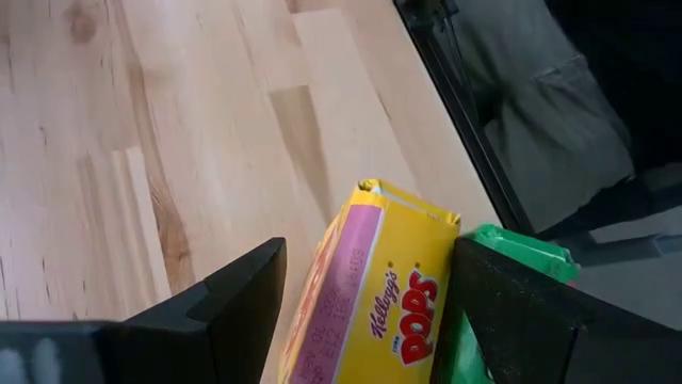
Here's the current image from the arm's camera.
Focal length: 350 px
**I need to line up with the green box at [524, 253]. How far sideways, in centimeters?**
4.7 cm right

